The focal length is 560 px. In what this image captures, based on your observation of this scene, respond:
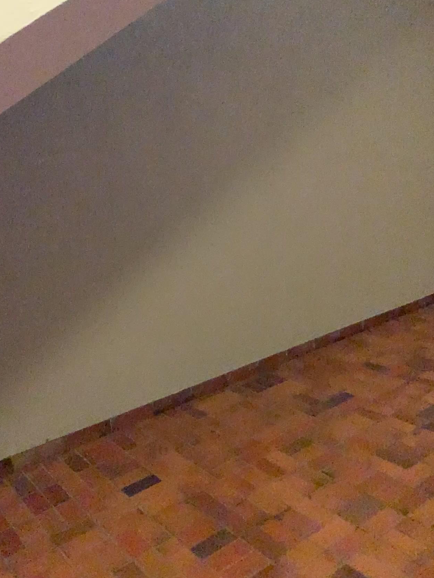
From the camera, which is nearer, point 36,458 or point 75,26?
point 75,26

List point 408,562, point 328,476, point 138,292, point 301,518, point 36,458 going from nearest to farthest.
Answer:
point 408,562, point 301,518, point 328,476, point 36,458, point 138,292

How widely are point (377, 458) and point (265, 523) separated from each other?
0.75 m

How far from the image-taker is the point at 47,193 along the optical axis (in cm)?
303

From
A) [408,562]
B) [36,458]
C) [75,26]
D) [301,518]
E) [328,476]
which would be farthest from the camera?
[36,458]

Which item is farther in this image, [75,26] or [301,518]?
[301,518]

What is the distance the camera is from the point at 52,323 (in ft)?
10.4

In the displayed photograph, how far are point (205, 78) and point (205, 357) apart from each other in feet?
6.11

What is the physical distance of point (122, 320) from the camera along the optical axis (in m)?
3.44

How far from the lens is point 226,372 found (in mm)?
4042

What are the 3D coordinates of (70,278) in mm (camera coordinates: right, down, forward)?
(-842, -57, 3188)

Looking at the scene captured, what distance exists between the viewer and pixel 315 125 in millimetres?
4210

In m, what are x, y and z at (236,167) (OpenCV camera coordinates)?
(0.14, -0.84, 3.82)

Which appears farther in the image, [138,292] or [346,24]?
[346,24]

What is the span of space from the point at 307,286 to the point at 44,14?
3.38 metres

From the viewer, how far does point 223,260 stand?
152 inches

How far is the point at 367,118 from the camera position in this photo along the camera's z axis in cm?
457

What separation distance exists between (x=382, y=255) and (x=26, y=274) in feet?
10.4

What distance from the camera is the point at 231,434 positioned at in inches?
128

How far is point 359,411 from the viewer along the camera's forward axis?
11.1ft

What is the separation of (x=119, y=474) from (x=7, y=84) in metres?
2.14

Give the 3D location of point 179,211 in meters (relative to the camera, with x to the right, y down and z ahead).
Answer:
(-0.24, -0.50, 3.59)

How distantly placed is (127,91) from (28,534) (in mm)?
2399
